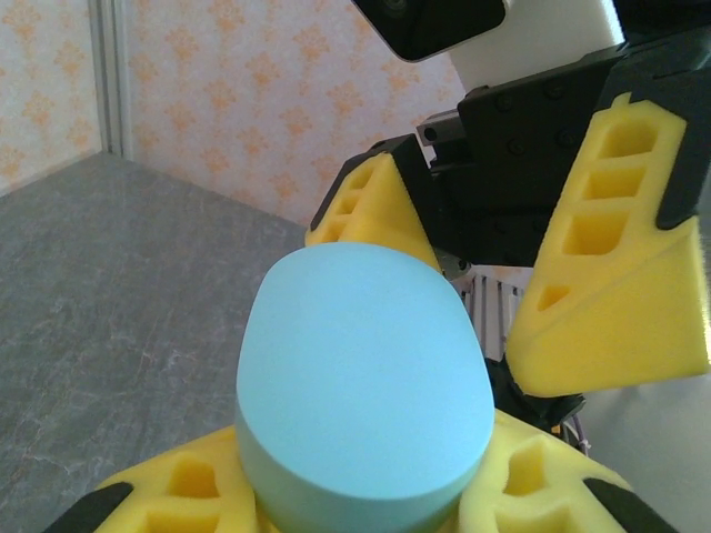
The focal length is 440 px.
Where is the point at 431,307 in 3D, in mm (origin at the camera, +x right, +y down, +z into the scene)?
(15, 7, 80)

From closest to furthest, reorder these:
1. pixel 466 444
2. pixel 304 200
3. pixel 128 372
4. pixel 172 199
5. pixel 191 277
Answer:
pixel 466 444
pixel 128 372
pixel 191 277
pixel 172 199
pixel 304 200

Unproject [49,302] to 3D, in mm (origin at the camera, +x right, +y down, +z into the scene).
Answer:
(-356, 42, 513)

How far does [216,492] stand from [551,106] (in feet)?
0.428

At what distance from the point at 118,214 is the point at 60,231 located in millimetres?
84

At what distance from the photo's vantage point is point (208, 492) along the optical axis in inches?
2.75

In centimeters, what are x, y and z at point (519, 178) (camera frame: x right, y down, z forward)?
(5.8, -3.1, 15.0)

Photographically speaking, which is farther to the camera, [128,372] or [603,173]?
[128,372]

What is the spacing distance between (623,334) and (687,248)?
18mm

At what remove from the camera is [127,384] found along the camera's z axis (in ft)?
1.507

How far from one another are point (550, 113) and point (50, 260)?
0.626 meters

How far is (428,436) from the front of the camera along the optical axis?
0.203 feet

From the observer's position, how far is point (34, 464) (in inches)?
14.92

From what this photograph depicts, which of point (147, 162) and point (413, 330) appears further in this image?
point (147, 162)

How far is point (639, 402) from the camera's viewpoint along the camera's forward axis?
65.2 centimetres

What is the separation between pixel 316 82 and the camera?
68.9 centimetres

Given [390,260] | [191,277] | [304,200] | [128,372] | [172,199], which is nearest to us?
[390,260]

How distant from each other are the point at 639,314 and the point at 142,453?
0.447 m

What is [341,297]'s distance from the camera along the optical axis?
0.255 ft

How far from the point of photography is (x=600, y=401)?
2.082 feet

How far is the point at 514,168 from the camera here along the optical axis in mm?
149

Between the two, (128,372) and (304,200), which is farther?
(304,200)

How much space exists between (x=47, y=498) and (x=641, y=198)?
1.529 ft
